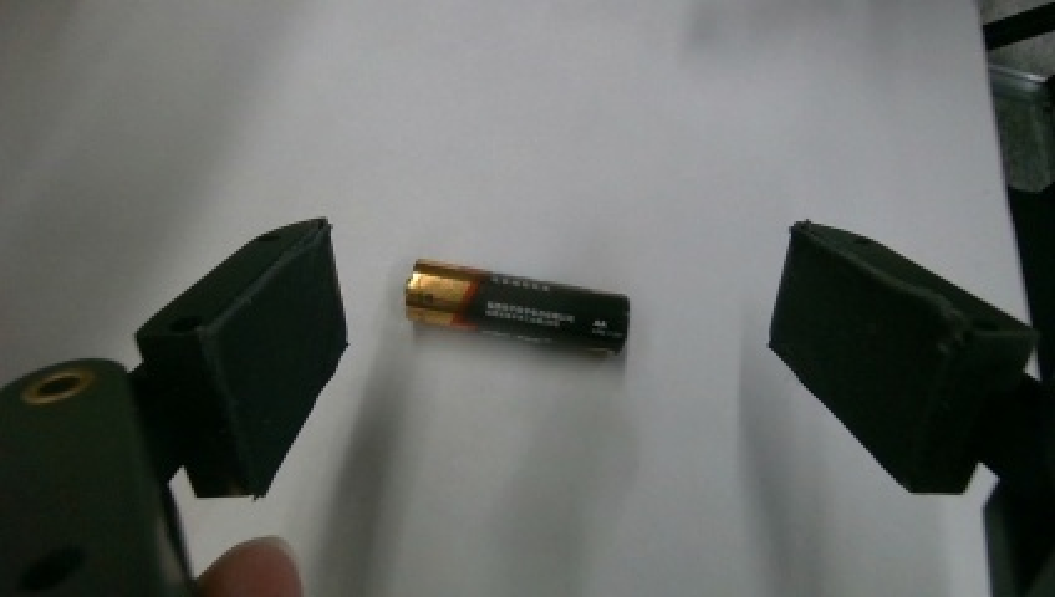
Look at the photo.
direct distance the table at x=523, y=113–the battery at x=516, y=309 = 64 mm.
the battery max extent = 49 mm.
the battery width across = 13 mm.
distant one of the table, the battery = The table.
